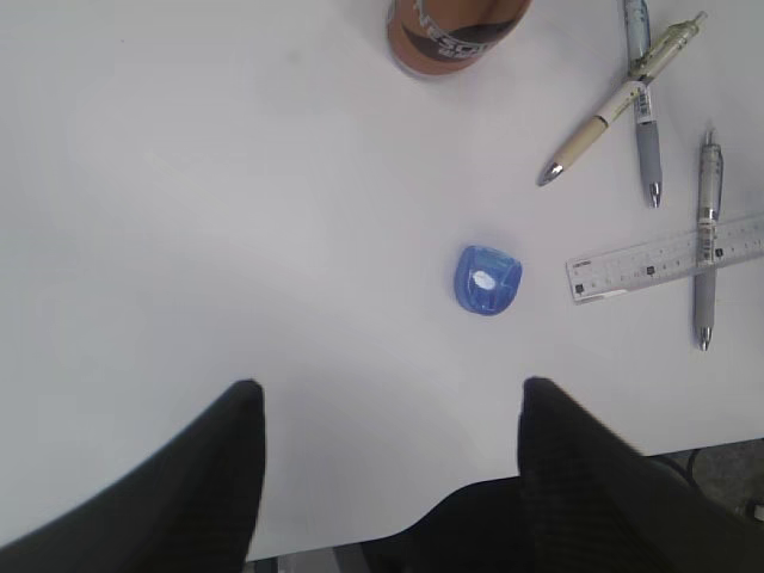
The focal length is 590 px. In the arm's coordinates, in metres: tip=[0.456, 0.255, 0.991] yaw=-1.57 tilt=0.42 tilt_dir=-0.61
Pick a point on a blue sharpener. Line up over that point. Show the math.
Blue sharpener: pixel (488, 281)
Where the gripper would land: (291, 308)
Gap right in the image: about 0.114 m
Gap up in the image: about 0.017 m
Image right, in the arm's axes = (cos(yaw), sin(yaw)) = (cos(-1.57), sin(-1.57)) = (0.001, -1.000)
Image up, in the arm's axes = (-sin(yaw), cos(yaw)) = (1.000, 0.001)
Move = gap right * image right + gap up * image up = 0.114 * (0.001, -1.000) + 0.017 * (1.000, 0.001) = (0.017, -0.114) m
Goal = tip + move = (0.456, 0.255) + (0.017, -0.114) = (0.473, 0.141) m
Length of the move = sqrt(0.017^2 + (-0.114)^2) = 0.115 m
Lined up to begin with (within 0.02 m)? 0.115 >= 0.02, so no
